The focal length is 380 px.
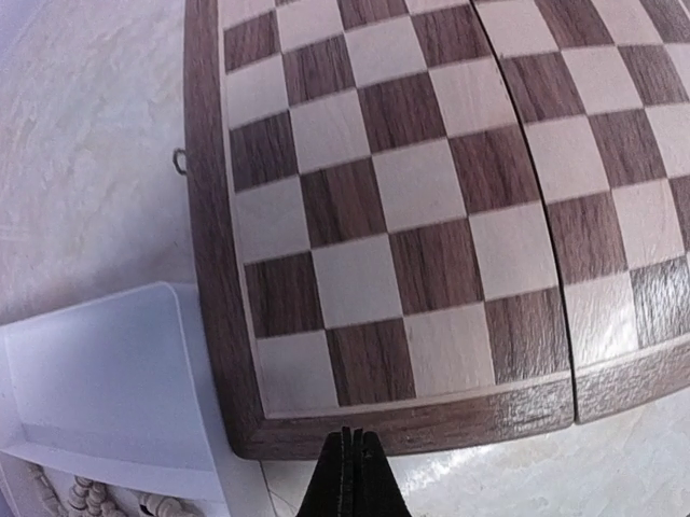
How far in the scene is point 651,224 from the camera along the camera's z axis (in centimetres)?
11.2

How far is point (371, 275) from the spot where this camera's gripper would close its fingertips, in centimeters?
6.4

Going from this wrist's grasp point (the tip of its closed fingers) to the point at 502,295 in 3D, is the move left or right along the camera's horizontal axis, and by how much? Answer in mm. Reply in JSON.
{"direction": "right", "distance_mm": 54}

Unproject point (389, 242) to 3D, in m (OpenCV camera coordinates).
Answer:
(0.016, -0.006, 0.138)

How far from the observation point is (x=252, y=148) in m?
0.155

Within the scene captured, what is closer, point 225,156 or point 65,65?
point 225,156

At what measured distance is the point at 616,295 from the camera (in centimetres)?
11.5

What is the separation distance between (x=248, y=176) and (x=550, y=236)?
0.400 feet

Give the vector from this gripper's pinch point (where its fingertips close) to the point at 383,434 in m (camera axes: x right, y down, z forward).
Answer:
(0.013, 0.018, 0.043)

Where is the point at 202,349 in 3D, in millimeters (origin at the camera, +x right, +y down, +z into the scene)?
(-64, 40, 158)

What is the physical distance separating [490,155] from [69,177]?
0.271m

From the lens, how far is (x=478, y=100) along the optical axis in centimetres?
13.1

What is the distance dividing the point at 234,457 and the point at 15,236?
27.2cm

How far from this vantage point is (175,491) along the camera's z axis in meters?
0.179

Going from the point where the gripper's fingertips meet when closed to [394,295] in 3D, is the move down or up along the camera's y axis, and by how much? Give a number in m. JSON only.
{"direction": "up", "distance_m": 0.037}

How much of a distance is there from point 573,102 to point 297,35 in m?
0.123

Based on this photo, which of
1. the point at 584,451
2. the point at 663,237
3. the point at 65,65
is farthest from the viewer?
the point at 65,65

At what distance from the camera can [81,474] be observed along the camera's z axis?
0.196 meters

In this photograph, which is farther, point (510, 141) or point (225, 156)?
point (225, 156)

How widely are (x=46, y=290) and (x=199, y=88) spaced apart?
0.194m

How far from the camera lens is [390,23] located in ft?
0.466

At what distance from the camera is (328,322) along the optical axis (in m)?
0.144

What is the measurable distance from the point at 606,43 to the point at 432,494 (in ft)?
0.710

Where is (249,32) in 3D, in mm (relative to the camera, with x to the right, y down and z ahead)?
(-47, -111, 160)

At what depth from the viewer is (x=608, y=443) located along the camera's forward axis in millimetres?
131

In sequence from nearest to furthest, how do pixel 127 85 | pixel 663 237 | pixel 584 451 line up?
pixel 663 237 < pixel 584 451 < pixel 127 85

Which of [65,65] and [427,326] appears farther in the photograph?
[65,65]
